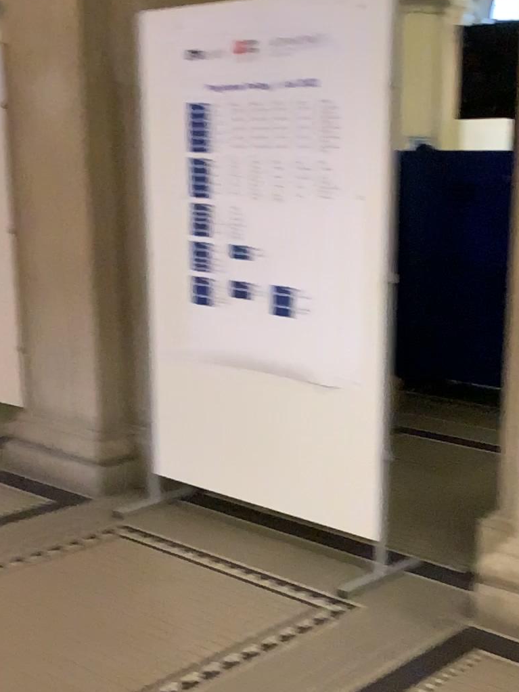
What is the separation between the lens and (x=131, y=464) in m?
4.89

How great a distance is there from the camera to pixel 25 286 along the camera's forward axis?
4957 mm

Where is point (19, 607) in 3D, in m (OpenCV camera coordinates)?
(-0.78, 0.85, 3.54)

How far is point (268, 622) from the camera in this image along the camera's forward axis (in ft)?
11.1

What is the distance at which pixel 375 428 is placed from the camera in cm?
361

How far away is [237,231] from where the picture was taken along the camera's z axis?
4036mm

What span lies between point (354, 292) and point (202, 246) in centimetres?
81

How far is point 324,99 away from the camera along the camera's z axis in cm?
364

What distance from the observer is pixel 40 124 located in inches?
188

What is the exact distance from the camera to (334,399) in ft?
12.4

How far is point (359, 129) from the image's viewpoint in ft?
11.5

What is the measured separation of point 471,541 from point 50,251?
2.21 metres

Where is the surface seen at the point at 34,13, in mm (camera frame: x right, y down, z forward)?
(-930, -1384, 4692)

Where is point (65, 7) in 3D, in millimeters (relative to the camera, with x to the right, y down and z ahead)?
(-784, -1374, 4577)
